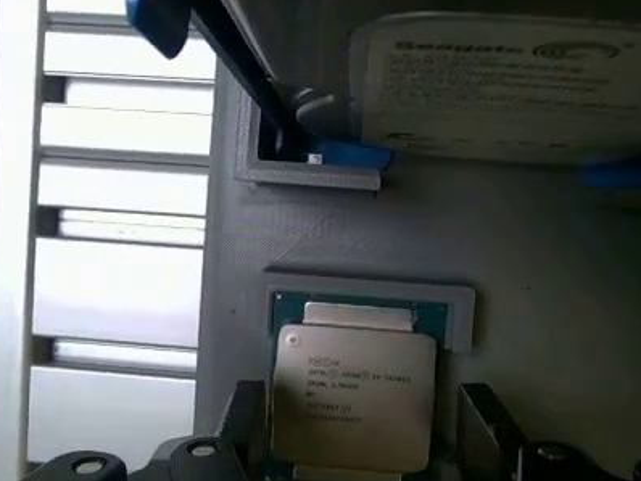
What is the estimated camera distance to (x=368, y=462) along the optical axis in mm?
165

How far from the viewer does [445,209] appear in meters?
0.174

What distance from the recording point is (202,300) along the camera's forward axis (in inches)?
7.08

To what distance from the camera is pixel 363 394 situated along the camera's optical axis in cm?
16.4

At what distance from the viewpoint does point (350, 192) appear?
0.174m

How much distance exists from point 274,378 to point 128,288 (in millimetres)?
55

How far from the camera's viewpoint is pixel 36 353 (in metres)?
0.192

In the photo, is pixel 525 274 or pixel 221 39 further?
pixel 525 274

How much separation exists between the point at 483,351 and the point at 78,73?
0.142 metres

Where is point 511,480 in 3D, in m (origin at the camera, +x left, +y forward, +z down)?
(-0.033, 0.110, 0.041)

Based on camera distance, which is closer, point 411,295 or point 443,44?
point 443,44

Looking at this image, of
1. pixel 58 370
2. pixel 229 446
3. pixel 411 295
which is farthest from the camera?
pixel 58 370

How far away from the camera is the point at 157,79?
0.599 ft

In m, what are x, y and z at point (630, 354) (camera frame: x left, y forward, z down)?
(-0.085, 0.174, 0.031)

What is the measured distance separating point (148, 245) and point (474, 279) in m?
0.094

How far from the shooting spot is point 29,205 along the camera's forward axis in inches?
7.35

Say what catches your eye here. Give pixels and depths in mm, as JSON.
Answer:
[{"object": "grey holder", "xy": [459, 316], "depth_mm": 165}]

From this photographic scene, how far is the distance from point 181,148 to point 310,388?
0.254 feet
